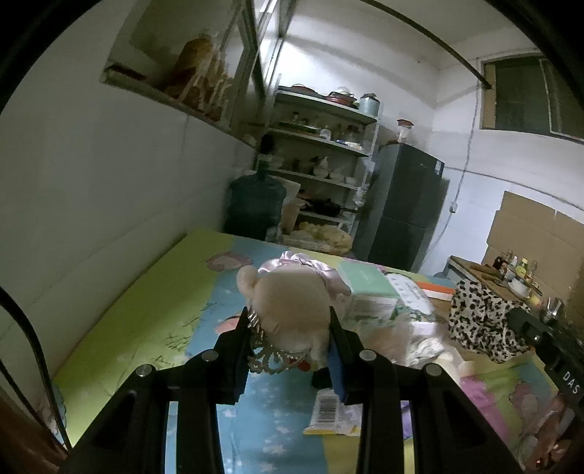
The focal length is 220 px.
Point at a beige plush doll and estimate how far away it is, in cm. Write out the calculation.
Position in the image: (291, 292)
Opposite edges: (236, 280), (329, 317)
Apparent span = √((329 - 236)² + (317 - 280)²) = 100 px
Physical span ≈ 5.0 cm
Distance from the camera = focal length · physical span / apparent span = 220 · 5.0 / 100 = 11.0 cm
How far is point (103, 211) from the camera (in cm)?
19.1
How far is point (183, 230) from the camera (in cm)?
50.3
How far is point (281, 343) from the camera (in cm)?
9.1
